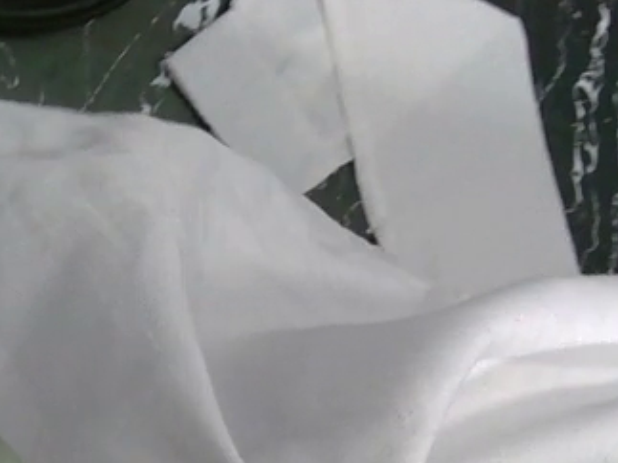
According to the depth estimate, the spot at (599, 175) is sixty-six centimetres from the camera.
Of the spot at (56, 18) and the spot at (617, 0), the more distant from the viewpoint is the spot at (617, 0).
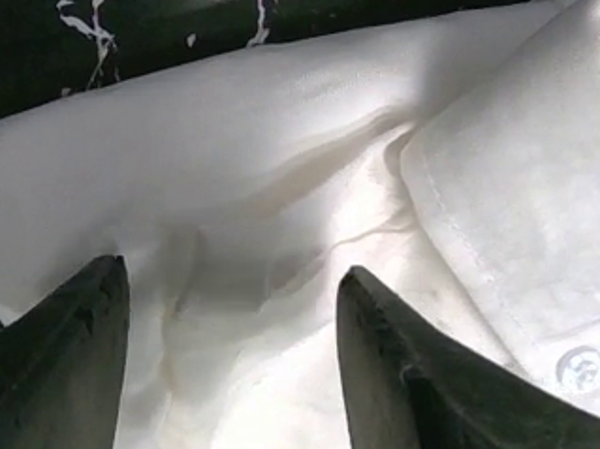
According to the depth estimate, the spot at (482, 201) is sixteen centimetres from the camera.
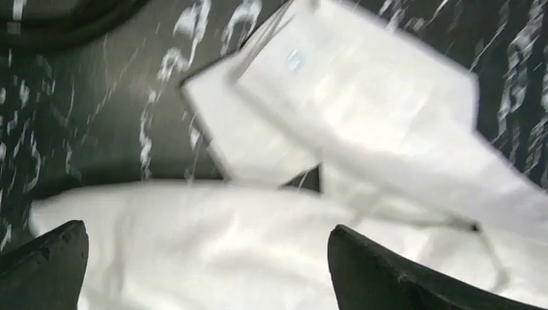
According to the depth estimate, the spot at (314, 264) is thirty-three centimetres from the camera.
